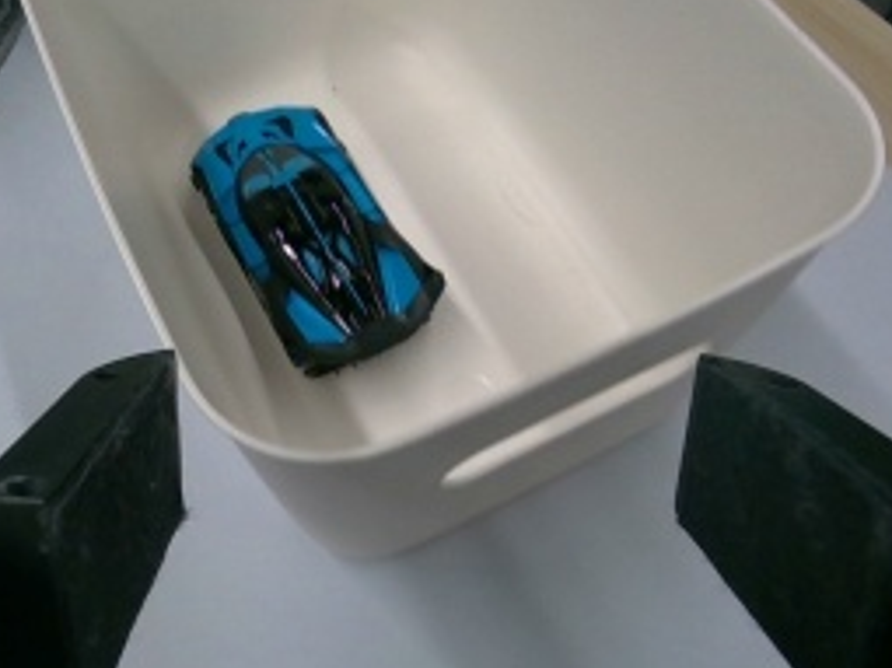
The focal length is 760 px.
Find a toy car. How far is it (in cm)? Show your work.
Pixel: (316, 239)
Edge pixels: (244, 271), (372, 199)
Size in pixels = √((372 − 244)² + (271 − 199)²) = 147 px
Physical size ≈ 6.2 cm
Depth = focal length × physical size ÷ size in pixels = 760 × 6.2 ÷ 147 = 32.1 cm
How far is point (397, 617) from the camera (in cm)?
28.2
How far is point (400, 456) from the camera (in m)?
0.168
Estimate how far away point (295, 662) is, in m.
0.278
